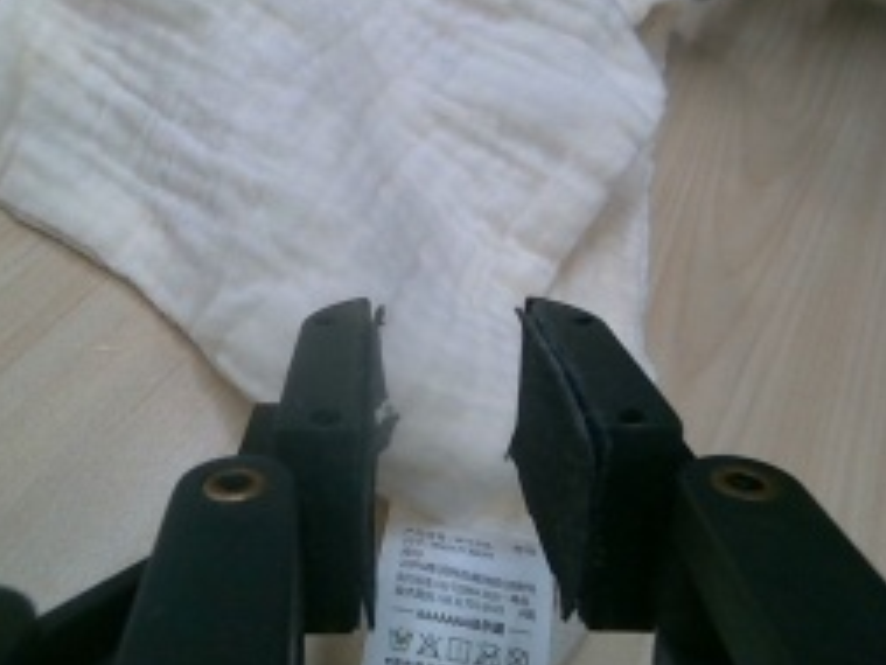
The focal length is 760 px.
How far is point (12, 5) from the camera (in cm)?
17.0
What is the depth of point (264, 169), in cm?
16.2
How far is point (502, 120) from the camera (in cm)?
18.1
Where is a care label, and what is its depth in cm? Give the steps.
Location: (450, 631)
Edge pixels: (376, 627), (547, 639)
Size in the image = sqrt((547 - 376)^2 + (639 - 627)^2) = 171 px
Actual size ≈ 3.1 cm
Depth = focal length * actual size / size in the image = 760 * 3.1 / 171 = 13.8 cm
